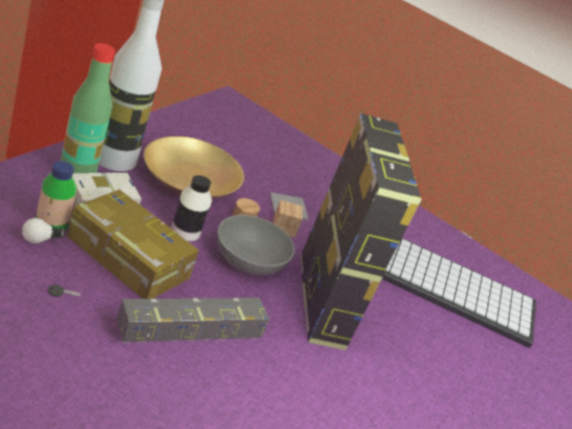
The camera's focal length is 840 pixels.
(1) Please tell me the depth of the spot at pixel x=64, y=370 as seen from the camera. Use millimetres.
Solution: It's about 1021 millimeters away.
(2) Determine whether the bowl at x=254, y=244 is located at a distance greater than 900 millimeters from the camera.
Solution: Yes.
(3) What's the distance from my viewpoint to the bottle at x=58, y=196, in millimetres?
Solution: It's 1184 millimeters away.
